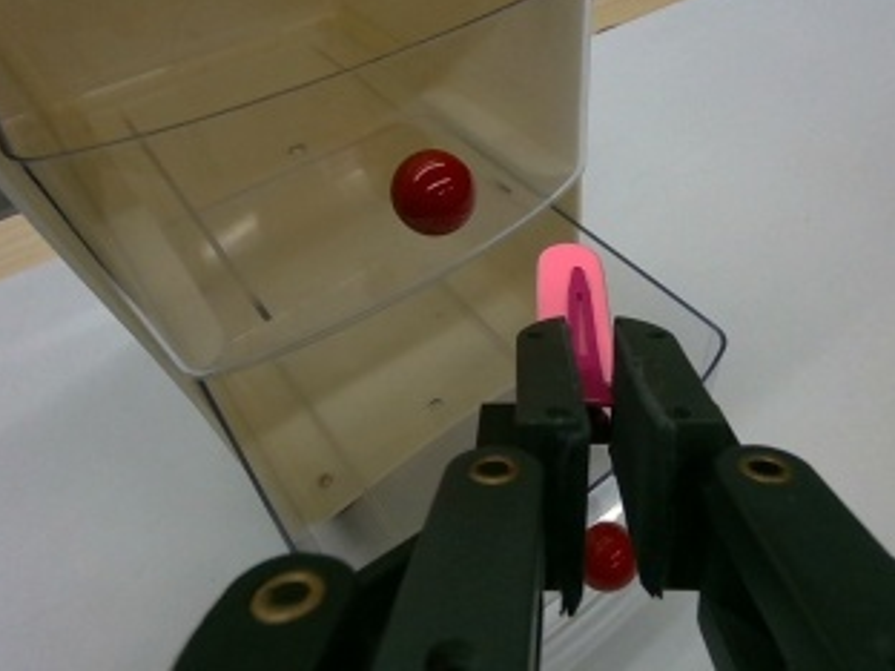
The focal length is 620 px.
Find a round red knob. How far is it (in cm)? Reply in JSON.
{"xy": [431, 182], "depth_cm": 12.3}
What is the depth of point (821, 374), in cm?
26.1
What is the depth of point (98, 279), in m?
0.116
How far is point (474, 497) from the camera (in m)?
0.067
